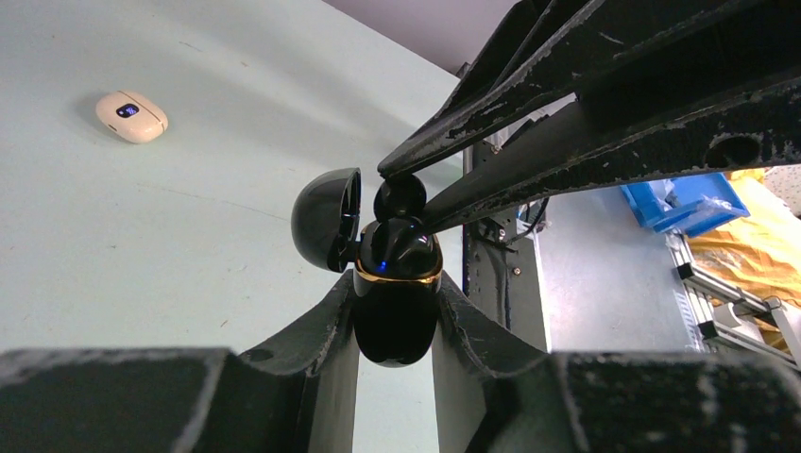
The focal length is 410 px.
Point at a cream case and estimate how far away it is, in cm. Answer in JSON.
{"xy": [128, 113], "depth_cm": 36.7}
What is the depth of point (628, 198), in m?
0.820
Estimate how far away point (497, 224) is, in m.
0.570
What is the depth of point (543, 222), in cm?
63.5
